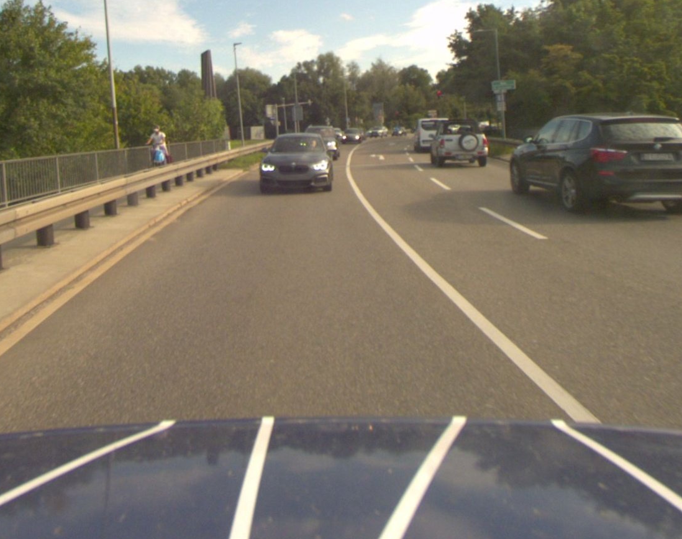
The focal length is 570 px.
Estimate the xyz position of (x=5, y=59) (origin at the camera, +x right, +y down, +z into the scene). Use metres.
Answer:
(-11.57, -6.98, 17.17)

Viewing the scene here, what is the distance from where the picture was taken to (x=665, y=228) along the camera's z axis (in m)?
9.28

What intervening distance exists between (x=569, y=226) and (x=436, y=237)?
7.74 ft

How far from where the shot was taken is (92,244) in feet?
25.9

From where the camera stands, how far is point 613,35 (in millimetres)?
35748

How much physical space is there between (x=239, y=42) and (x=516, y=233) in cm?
3726

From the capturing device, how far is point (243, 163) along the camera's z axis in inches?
850

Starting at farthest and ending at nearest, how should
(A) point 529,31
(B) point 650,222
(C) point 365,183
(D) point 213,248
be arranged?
(A) point 529,31 > (C) point 365,183 > (B) point 650,222 > (D) point 213,248

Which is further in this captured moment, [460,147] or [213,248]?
[460,147]

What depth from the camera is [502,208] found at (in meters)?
11.4

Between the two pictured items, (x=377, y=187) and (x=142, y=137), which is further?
(x=142, y=137)

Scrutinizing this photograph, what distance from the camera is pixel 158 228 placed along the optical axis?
9.60 meters

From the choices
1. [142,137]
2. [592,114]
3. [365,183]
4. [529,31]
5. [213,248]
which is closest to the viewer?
[213,248]

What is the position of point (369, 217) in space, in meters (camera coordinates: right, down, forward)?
(0.46, -0.96, 10.46)

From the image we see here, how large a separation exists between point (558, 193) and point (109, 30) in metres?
14.5

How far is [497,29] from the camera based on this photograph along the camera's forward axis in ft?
137

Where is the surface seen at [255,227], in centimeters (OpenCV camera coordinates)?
(-147, -69, 943)

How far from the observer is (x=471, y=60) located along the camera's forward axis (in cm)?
5167

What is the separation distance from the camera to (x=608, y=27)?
40.2m

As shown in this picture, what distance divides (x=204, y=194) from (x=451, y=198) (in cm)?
590

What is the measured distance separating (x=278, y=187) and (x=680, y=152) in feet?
25.4

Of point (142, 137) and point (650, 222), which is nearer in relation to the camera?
point (650, 222)

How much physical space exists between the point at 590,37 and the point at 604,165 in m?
32.6
